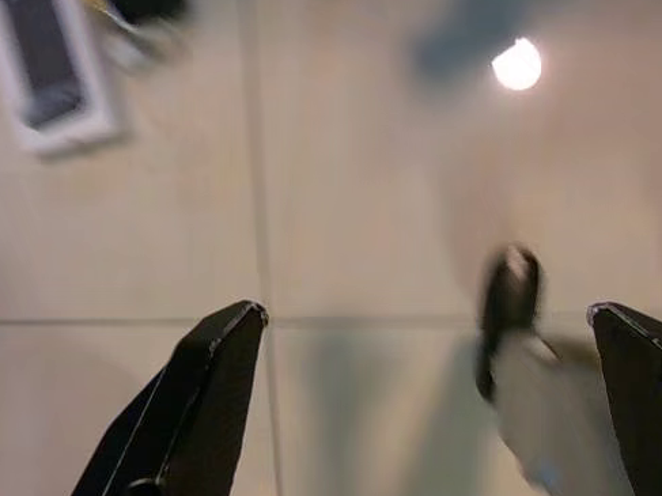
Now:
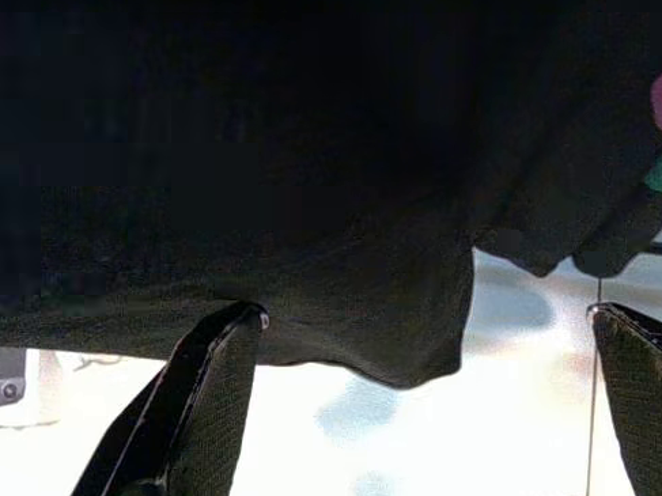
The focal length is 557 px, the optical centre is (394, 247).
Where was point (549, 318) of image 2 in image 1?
out of view
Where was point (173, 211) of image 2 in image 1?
moved
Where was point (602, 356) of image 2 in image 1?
on the gripper
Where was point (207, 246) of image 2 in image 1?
moved
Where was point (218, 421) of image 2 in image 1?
on the gripper
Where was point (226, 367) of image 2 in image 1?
on the gripper
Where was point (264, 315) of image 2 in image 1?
on the gripper
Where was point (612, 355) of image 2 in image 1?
on the gripper
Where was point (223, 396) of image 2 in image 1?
on the gripper
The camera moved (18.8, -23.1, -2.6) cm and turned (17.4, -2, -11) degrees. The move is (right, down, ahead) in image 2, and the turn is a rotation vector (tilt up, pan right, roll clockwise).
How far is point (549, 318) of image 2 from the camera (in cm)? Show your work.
Match in image 1: out of view, so can't triangulate
Depth by eye ≈ 70.8 cm
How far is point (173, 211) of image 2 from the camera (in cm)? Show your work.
Match in image 1: it moved, so can't triangulate
Depth by eye ≈ 7.5 cm
